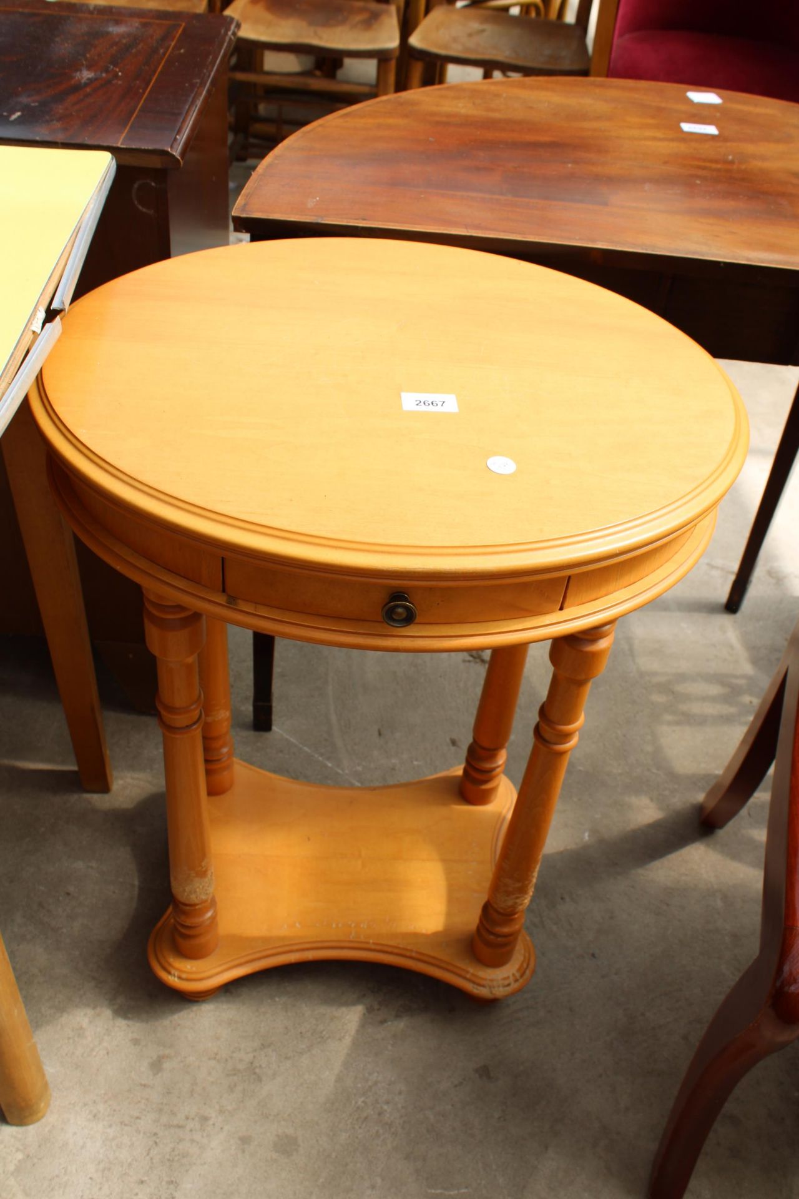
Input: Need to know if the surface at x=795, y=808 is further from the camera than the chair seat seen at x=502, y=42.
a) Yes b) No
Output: b
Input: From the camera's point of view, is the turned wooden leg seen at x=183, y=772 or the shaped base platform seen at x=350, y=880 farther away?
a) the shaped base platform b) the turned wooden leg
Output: a
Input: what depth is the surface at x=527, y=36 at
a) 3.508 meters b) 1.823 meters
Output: a
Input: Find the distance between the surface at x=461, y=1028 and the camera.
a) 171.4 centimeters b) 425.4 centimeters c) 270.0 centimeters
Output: a
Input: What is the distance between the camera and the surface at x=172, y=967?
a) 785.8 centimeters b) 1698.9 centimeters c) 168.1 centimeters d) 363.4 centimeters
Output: c
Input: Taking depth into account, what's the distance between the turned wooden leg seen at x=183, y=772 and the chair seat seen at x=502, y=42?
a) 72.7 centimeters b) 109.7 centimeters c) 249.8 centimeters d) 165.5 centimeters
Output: c
